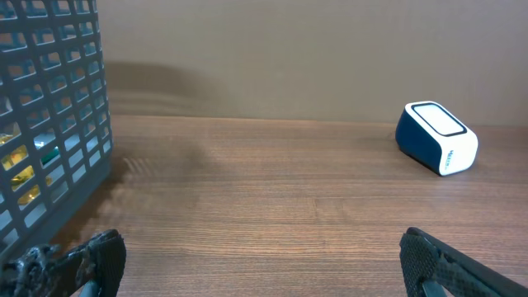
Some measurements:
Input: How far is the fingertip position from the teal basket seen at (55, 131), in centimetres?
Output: 27.3 cm from the fingertips.
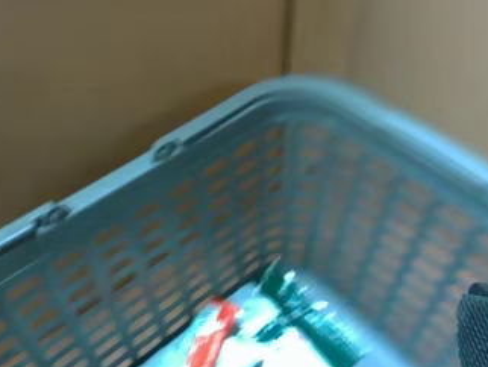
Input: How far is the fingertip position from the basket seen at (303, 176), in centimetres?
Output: 40.5 cm from the fingertips.
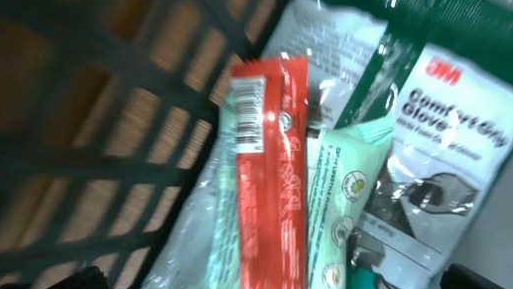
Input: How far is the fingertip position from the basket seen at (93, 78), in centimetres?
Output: 8.2 cm from the fingertips.
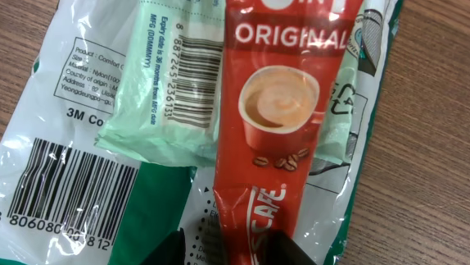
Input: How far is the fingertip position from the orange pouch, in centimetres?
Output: 7.1 cm from the fingertips.
